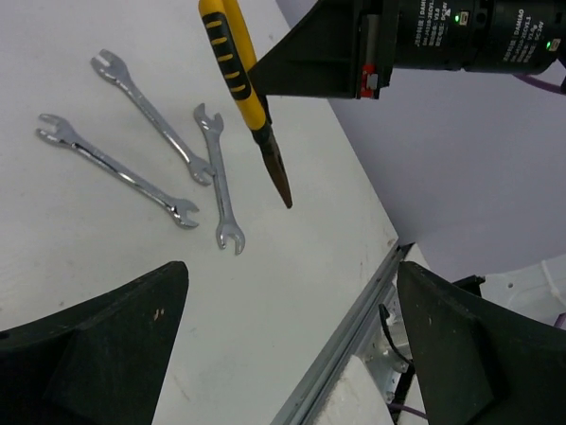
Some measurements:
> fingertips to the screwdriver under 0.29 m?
Yes
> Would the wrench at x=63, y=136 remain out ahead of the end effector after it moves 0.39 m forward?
No
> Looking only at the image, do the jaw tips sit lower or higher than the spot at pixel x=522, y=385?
Higher
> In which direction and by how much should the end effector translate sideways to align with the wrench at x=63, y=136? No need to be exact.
Left by 0.18 m
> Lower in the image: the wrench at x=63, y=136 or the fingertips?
The fingertips
